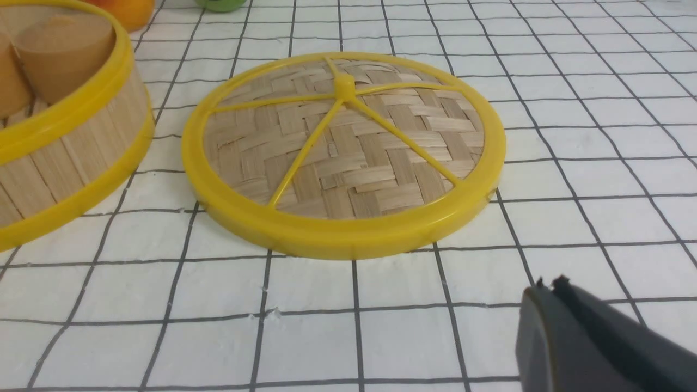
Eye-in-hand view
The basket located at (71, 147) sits 11 in from the camera.
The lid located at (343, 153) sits 12 in from the camera.
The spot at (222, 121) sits 13 in from the camera.
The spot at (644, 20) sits 20 in from the camera.
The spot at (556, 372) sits 3 in from the camera.
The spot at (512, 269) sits 11 in from the camera.
